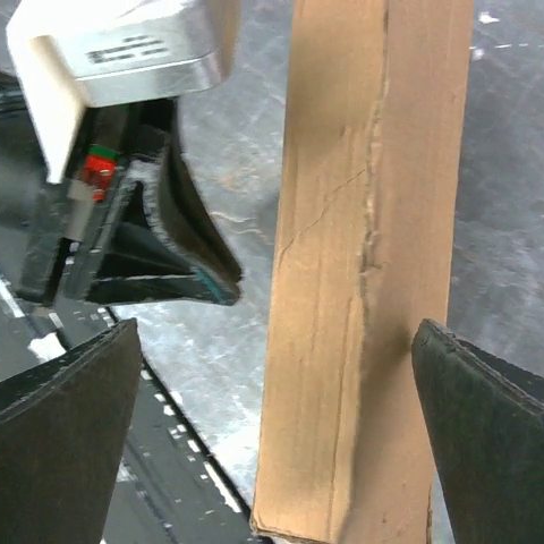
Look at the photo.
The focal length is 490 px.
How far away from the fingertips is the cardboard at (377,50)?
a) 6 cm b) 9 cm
b) 9 cm
